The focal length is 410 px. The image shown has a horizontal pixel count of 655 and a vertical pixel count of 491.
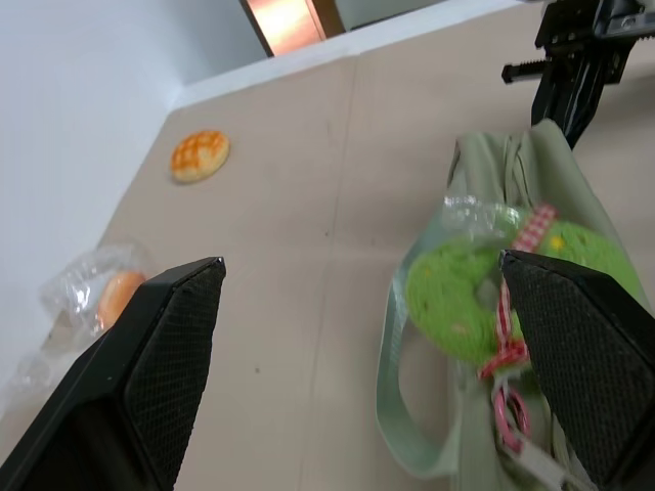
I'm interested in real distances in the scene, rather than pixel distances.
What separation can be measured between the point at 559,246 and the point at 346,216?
27.1cm

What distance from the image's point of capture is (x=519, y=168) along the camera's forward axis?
235 mm

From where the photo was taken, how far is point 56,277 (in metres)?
0.53

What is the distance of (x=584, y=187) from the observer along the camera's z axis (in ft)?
0.71

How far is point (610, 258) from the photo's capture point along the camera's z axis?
0.600ft

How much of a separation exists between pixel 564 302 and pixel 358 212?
36.7 cm

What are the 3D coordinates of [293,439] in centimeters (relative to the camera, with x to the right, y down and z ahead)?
(-2.8, 15.5, 31.9)

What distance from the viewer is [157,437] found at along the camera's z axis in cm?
6.4

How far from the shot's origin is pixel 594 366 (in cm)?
6.9

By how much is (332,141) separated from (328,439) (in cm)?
36.4

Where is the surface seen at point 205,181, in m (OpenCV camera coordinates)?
(-0.179, -0.093, 0.585)

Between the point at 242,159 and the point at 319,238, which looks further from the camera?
the point at 242,159

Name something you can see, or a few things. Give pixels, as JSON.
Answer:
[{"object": "keychain", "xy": [460, 296]}]

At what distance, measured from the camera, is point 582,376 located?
72mm

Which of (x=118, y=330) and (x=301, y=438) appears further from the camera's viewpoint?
(x=301, y=438)

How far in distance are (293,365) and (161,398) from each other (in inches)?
11.91

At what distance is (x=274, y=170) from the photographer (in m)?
0.54

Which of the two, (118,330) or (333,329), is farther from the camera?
(333,329)
